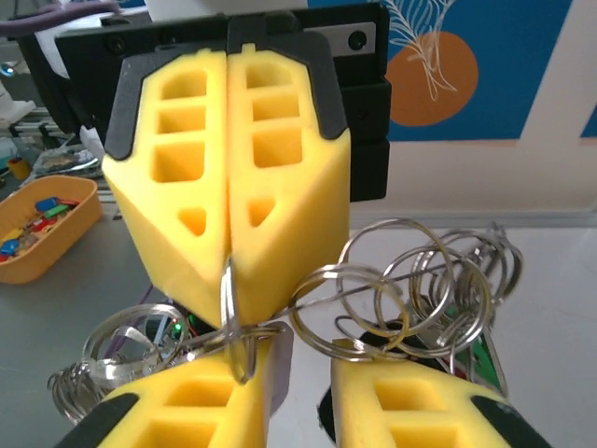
- checking depth order, pixel (265,358) or the orange tray seen at (37,224) nearer the camera?
= pixel (265,358)
- Quick one: depth of pixel (447,159), in mm? Number only.
= 711
- the depth at pixel (29,379), in mm? Number only.
= 497
- Which lies at the greater depth: pixel (518,74) or pixel (114,166)?
= pixel (518,74)
- Could you estimate how far pixel (590,133) is from the camera, in mm? Number only.
= 669
- What distance separates pixel (560,303) from the camera, in mm? Number only.
= 553
- Distance between pixel (590,133) and the orange tray seen at (37,224) please
In mm, please. Number only.
= 1077
